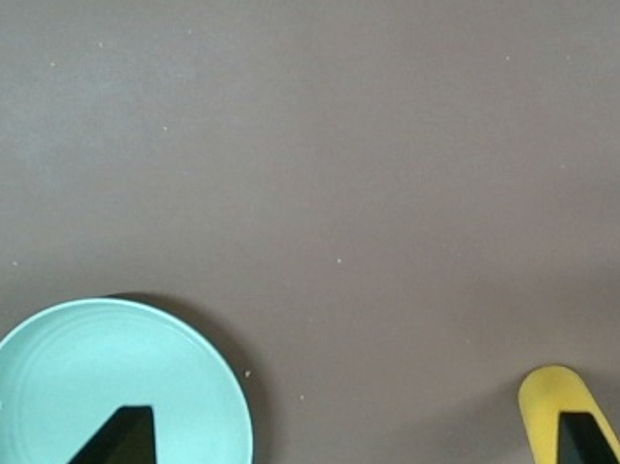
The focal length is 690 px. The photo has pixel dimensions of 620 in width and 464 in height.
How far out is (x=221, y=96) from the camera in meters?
0.475

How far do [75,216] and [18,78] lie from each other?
10.3cm

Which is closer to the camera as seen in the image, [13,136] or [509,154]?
[509,154]

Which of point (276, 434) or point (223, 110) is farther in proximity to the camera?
point (276, 434)

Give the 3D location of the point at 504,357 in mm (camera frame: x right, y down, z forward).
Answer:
(136, 87, 470)

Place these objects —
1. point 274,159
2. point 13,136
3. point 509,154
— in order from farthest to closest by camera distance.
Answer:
point 13,136
point 274,159
point 509,154

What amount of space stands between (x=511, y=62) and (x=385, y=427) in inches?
10.65

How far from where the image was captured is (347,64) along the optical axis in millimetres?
455

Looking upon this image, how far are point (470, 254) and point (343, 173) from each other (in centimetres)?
10.4

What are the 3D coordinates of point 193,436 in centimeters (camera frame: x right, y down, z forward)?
(-8.0, 14.5, 51.5)

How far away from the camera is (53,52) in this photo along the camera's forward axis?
0.492 metres

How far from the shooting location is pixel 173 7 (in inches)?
18.54

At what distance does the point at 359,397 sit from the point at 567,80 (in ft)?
0.866

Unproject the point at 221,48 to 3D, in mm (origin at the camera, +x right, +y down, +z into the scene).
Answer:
(-59, -126, 470)

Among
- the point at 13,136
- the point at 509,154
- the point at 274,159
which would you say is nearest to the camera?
the point at 509,154

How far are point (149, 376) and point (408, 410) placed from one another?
0.608ft

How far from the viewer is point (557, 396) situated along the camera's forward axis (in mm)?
419

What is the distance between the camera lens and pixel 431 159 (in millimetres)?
456

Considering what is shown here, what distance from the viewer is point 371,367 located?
48.9 centimetres

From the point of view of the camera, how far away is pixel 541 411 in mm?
410

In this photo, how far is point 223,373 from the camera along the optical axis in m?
0.493

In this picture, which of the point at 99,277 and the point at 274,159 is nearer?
the point at 274,159

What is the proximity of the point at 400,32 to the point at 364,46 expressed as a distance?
26mm
